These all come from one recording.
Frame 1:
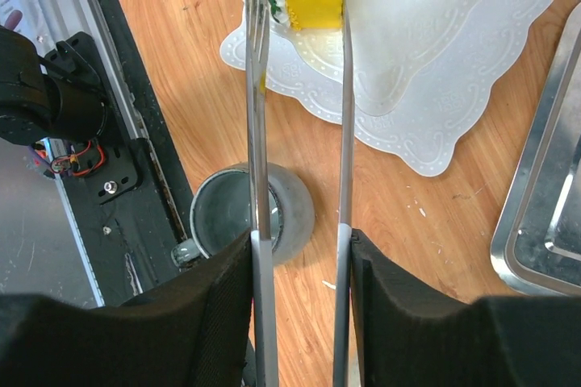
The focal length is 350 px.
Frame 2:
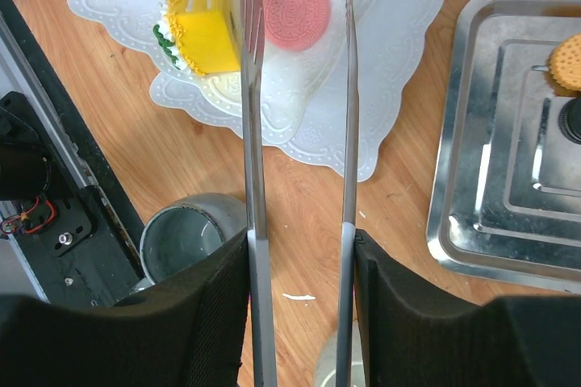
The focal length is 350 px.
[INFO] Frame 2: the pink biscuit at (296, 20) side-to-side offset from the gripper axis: left by 8 mm
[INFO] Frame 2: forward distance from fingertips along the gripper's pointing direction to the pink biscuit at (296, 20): 132 mm
